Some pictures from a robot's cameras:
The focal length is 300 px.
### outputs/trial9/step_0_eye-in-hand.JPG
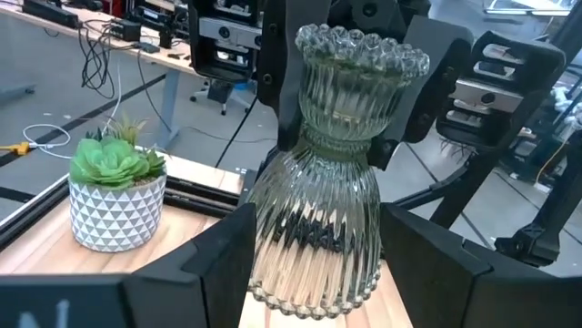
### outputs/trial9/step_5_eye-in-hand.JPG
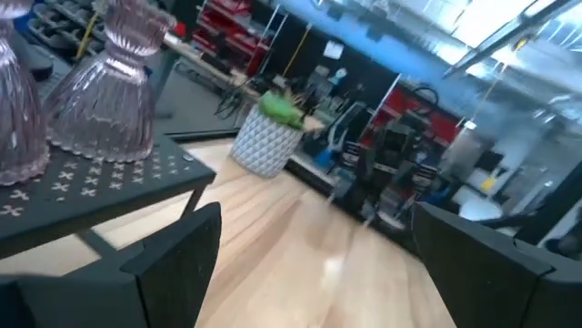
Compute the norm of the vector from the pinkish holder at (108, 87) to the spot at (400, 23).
4.96 meters
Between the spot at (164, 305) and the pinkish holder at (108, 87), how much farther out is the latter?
0.10 meters
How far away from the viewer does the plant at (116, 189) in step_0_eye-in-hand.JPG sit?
0.41 meters
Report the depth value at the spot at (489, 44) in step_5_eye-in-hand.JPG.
3.98 meters
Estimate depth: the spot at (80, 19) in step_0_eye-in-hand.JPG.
1.71 meters
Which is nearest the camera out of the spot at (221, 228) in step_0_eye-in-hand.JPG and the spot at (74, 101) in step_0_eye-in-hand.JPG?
The spot at (221, 228) in step_0_eye-in-hand.JPG
